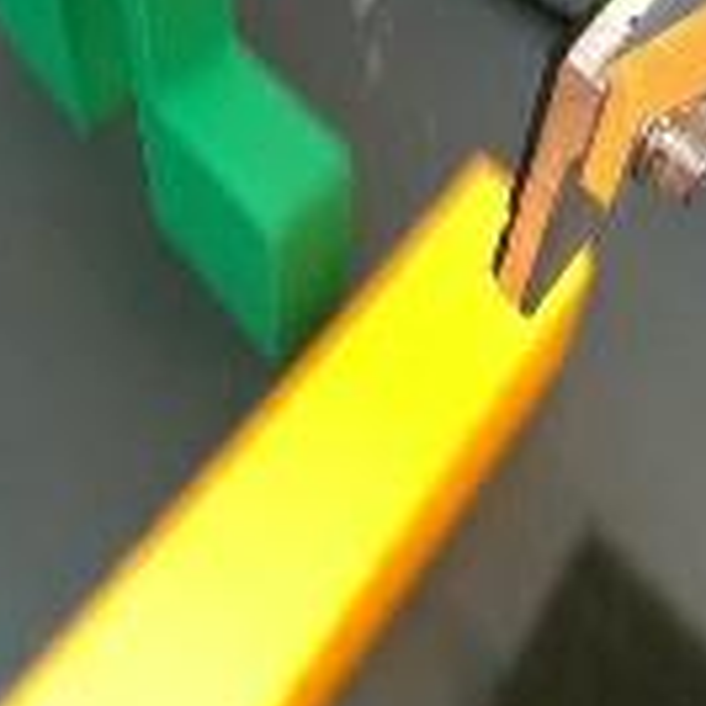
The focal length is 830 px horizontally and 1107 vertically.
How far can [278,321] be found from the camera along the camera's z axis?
0.233m

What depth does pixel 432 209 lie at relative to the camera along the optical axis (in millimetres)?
275

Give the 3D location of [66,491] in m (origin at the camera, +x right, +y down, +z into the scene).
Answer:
(-0.078, 0.028, 0.225)

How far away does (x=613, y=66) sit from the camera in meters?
0.114

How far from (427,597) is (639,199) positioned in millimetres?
130

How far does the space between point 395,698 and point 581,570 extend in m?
0.052

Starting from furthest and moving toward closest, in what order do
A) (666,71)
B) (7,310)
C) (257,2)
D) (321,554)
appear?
(257,2)
(7,310)
(321,554)
(666,71)

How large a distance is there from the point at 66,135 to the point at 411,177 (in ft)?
0.396

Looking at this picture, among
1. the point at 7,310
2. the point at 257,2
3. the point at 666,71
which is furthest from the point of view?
the point at 257,2

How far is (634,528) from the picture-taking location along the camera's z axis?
23.2 cm

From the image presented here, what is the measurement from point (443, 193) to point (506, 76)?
5.2cm

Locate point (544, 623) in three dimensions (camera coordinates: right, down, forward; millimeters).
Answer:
(42, 45, 194)

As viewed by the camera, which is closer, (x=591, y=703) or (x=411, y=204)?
(x=591, y=703)

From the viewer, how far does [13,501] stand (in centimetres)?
22.3

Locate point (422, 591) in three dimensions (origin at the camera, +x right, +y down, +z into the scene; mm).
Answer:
(17, 45, 221)

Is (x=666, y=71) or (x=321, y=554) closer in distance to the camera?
(x=666, y=71)

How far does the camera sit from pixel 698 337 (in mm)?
259

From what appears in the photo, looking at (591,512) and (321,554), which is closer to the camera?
(321,554)

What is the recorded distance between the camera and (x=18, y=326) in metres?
0.247

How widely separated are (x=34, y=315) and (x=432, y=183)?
133 millimetres

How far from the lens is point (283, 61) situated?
0.991 ft

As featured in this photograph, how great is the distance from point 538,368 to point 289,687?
0.315 feet

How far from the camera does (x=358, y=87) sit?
11.73 inches
